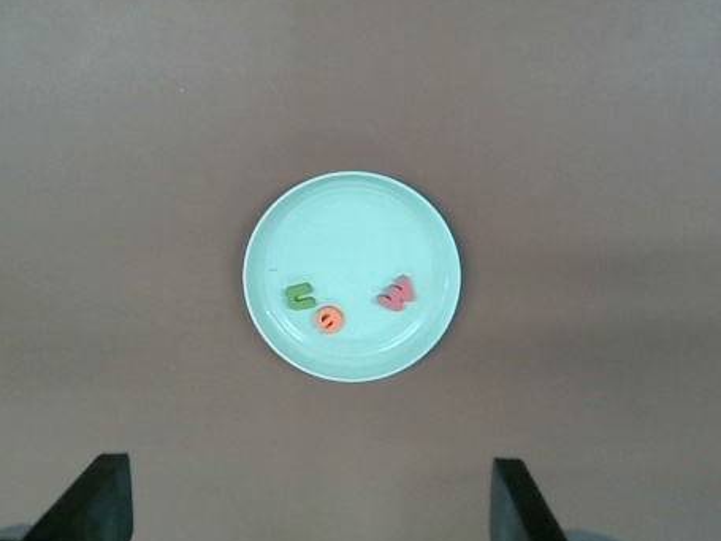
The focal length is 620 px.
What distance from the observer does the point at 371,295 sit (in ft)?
1.92

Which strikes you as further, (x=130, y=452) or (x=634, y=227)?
(x=130, y=452)

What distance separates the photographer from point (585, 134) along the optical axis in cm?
55.1

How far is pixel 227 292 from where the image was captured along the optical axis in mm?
593

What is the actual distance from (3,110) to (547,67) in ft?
1.62

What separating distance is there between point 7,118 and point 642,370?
2.136 ft

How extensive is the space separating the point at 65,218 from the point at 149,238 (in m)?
0.08

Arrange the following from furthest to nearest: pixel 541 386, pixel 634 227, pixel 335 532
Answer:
pixel 335 532
pixel 541 386
pixel 634 227

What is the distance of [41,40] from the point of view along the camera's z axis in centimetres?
53.4

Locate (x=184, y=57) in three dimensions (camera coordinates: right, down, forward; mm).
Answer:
(-157, -189, 537)

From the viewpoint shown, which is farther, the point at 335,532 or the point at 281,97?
the point at 335,532

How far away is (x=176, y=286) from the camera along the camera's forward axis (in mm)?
592

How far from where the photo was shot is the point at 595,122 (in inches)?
21.58

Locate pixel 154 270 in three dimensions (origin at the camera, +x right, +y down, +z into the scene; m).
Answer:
(-0.198, 0.000, 0.588)

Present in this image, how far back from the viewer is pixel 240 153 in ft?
1.83

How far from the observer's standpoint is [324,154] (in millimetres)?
558

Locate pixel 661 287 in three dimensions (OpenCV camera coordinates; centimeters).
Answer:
(28.8, 1.6, 58.7)

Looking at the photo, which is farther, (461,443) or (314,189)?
(461,443)

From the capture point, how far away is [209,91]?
1.785 feet

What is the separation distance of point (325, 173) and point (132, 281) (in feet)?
0.70

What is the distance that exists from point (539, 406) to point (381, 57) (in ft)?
1.22

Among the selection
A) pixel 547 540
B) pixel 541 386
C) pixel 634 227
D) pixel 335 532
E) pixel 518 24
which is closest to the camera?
pixel 547 540

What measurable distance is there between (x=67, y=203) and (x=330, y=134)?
0.26 metres
